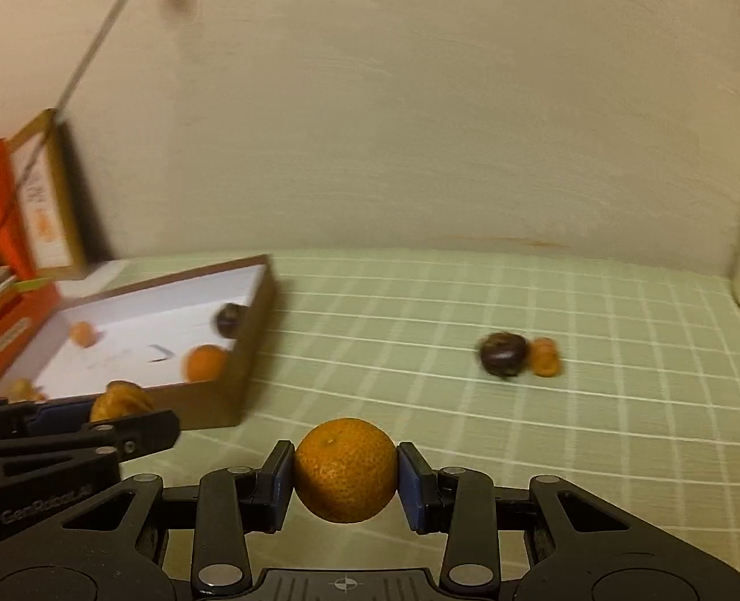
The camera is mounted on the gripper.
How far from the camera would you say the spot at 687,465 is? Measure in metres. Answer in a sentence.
The camera sees the spot at 687,465 at a depth of 0.196 m.
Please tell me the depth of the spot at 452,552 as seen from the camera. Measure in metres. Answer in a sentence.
From where the picture was taken, the spot at 452,552 is about 0.061 m away.
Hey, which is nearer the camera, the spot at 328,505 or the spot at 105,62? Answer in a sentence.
The spot at 328,505 and the spot at 105,62 differ in depth, and the closer of them is the spot at 328,505.
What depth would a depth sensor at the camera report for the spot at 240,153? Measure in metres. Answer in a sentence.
From the viewpoint of this photo, the spot at 240,153 is 0.535 m away.
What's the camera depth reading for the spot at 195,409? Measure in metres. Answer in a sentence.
From the lens, the spot at 195,409 is about 0.284 m away.
